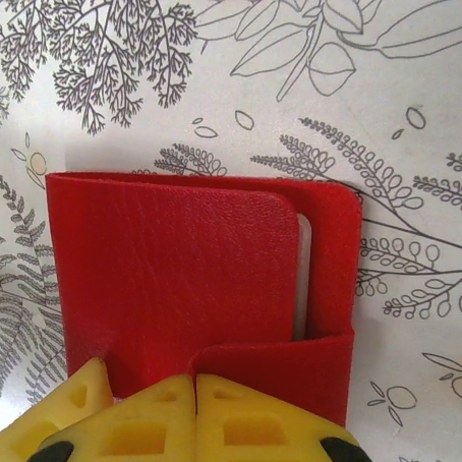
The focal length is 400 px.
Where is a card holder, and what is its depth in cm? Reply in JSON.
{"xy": [168, 265], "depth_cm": 9.4}
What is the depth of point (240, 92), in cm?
9.0
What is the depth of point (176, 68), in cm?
9.6
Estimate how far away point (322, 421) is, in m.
0.068
